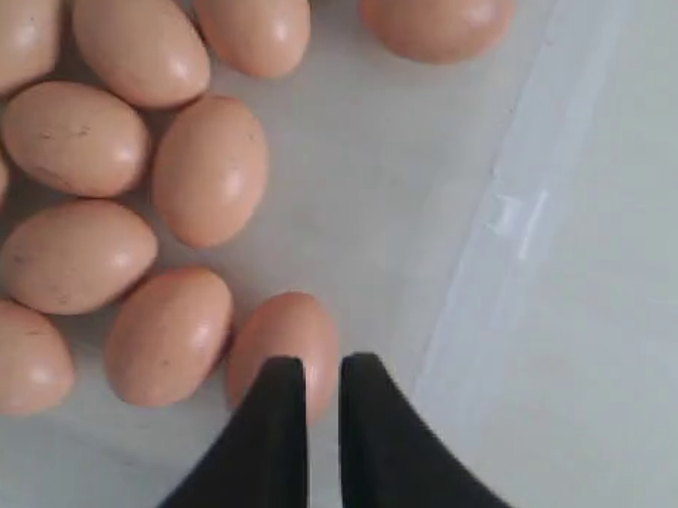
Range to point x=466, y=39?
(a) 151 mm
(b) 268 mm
(b)
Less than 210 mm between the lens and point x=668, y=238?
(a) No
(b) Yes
(a)
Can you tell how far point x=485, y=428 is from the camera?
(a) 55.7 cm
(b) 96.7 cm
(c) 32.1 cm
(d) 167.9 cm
(c)
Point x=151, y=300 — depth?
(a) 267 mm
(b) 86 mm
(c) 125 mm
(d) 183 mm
(a)
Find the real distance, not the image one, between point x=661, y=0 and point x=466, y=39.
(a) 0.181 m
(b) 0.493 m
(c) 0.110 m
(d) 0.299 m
(c)
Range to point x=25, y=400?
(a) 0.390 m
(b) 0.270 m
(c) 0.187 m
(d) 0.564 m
(b)
